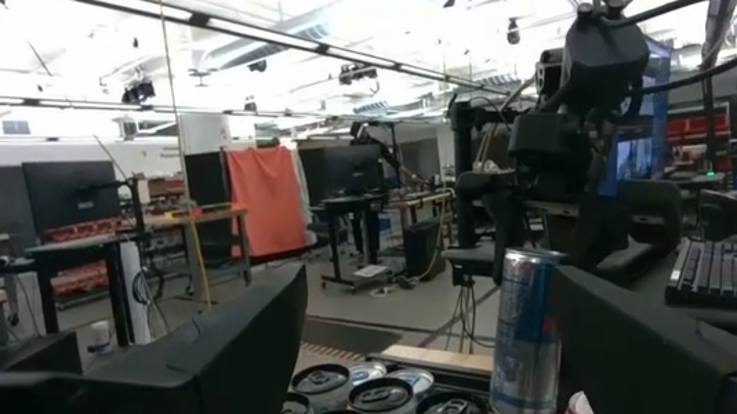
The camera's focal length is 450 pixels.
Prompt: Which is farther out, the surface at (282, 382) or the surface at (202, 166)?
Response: the surface at (202, 166)

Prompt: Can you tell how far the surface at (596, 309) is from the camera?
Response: approximately 0.08 m

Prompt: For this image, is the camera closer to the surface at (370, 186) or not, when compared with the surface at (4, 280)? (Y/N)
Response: N

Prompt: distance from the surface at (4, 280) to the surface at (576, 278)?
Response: approximately 3.70 m

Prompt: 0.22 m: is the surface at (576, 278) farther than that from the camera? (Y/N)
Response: N

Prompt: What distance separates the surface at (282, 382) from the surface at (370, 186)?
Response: approximately 4.57 m

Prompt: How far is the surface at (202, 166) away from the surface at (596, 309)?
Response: approximately 5.20 m

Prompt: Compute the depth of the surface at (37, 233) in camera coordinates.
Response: approximately 2.79 m

